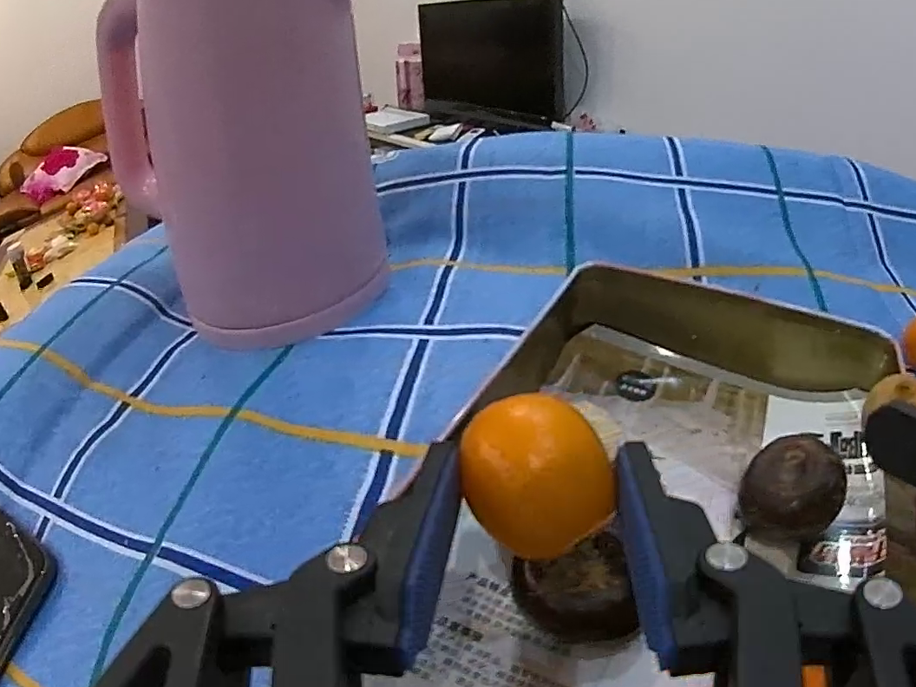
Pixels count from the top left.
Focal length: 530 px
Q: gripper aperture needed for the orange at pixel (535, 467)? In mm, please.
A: 33 mm.
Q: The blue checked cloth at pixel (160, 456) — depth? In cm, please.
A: 18.9 cm.
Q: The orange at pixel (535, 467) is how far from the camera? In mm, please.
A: 110 mm.
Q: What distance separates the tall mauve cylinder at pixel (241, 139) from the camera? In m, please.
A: 0.215 m.
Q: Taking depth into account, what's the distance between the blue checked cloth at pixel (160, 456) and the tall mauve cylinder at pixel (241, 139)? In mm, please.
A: 153 mm.
